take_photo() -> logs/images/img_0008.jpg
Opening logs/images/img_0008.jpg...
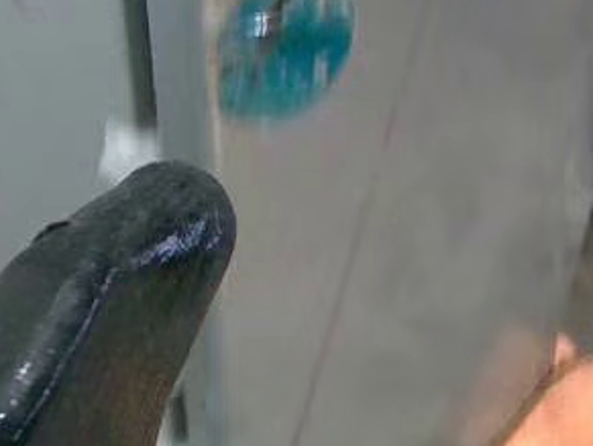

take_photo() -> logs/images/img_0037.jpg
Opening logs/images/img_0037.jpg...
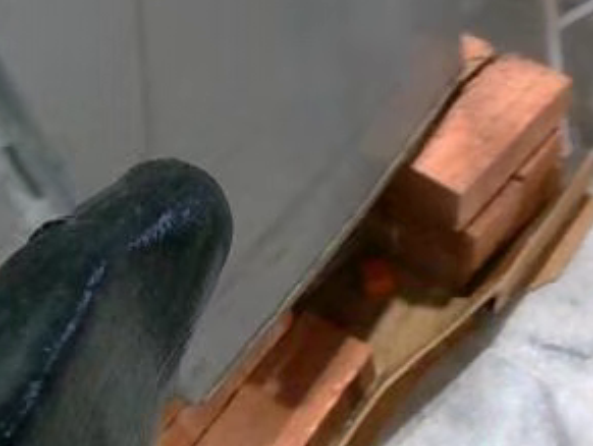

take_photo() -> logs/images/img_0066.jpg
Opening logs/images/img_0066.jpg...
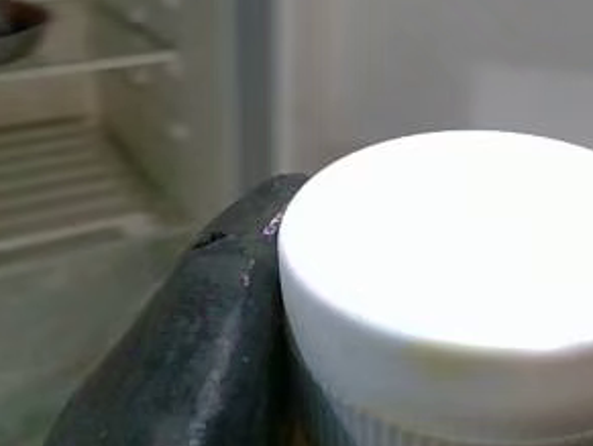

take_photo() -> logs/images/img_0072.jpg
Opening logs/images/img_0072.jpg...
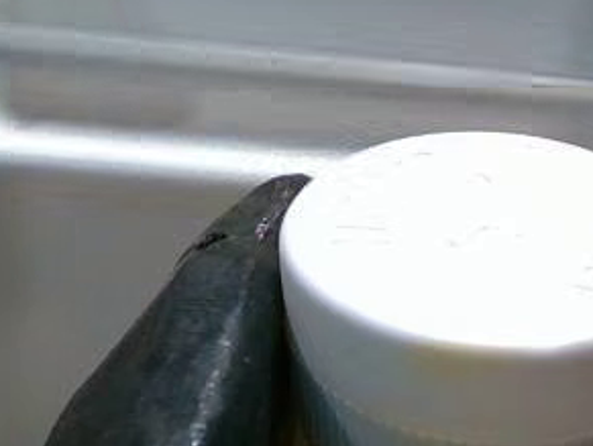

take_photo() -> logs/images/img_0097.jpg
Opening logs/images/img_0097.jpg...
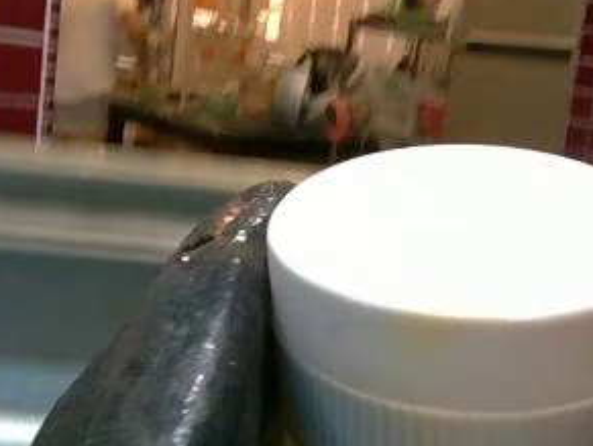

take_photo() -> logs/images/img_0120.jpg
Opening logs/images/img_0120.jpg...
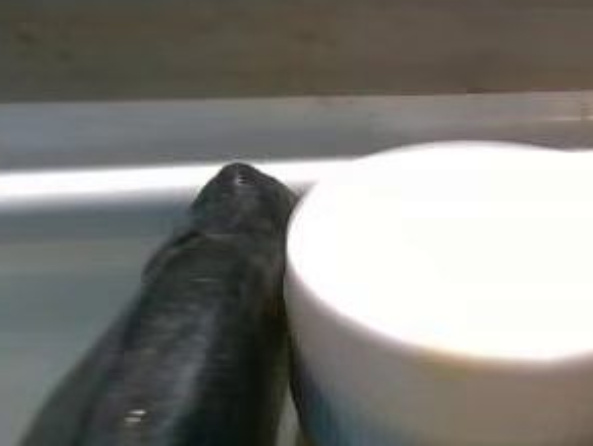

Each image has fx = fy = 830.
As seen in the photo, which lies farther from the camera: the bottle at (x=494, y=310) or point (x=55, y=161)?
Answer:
point (x=55, y=161)
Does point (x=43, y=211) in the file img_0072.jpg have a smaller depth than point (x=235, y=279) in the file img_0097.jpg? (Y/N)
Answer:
N
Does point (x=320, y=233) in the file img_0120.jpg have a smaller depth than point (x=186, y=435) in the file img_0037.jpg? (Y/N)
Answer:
Y
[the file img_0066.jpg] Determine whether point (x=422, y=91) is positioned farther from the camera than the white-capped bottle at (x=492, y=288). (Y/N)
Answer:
Y
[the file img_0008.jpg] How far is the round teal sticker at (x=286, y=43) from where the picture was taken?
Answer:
about 34.2 centimeters
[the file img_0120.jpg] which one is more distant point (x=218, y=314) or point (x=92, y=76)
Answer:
point (x=92, y=76)
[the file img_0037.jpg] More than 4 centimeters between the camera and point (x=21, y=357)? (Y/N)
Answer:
Y
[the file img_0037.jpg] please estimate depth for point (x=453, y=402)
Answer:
about 84.3 centimeters
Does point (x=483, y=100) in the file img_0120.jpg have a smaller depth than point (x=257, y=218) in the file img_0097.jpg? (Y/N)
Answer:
N
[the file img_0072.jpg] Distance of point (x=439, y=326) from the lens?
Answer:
about 6.0 centimeters
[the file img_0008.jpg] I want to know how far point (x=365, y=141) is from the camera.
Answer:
about 41.0 centimeters
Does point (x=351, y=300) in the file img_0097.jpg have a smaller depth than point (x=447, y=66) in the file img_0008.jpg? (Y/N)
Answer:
Y
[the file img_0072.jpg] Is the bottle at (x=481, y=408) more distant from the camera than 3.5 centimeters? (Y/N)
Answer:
Y
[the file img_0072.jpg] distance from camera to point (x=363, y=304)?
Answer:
about 6.3 centimeters
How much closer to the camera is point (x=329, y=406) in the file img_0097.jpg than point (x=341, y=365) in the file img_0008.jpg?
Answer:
42.5 centimeters
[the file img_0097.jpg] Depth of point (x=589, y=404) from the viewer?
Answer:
about 6.2 centimeters
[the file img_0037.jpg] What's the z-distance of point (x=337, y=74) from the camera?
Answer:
about 62.0 centimeters
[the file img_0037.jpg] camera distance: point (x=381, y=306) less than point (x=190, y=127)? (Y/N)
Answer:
N
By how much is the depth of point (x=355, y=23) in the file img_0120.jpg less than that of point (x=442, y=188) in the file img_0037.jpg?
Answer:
64.5 centimeters
